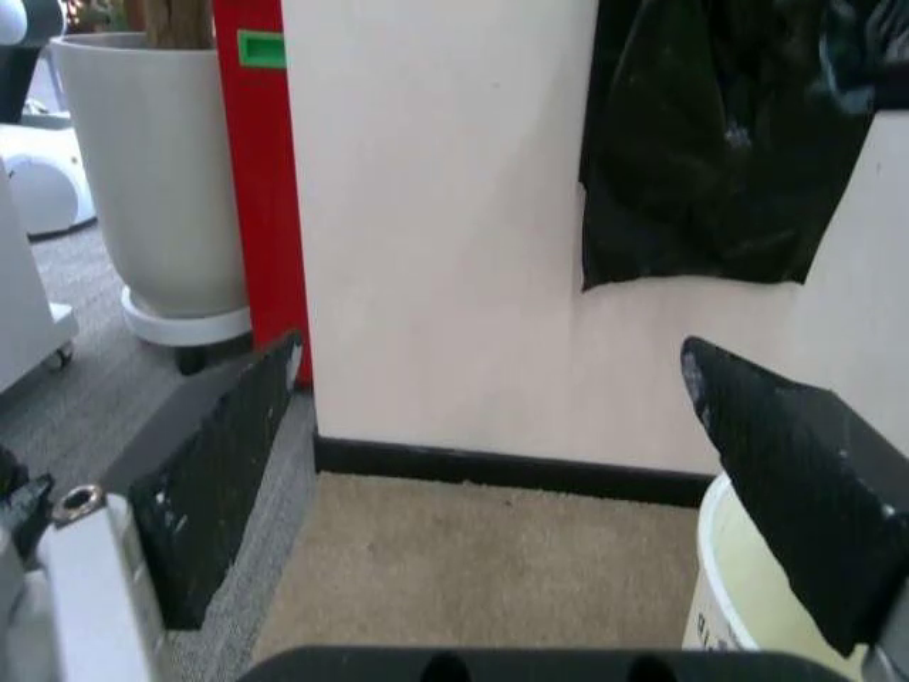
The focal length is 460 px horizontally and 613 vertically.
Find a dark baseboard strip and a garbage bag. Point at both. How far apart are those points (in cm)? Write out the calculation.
Dark baseboard strip: at (364, 458), depth ~ 79.8 cm
Garbage bag: at (730, 110), depth ~ 52.7 cm
Offset in the image plane ~ 59.0 cm
Depth offset = 79.8 - 52.7 = 27.1 cm
Straight-line distance = sqrt(offset in the image plane**2 + depth offset**2) = sqrt(59.0**2 + 27.1**2) = 64.9 cm
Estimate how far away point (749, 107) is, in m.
0.52
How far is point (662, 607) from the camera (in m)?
0.66
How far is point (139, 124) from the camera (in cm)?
78.2
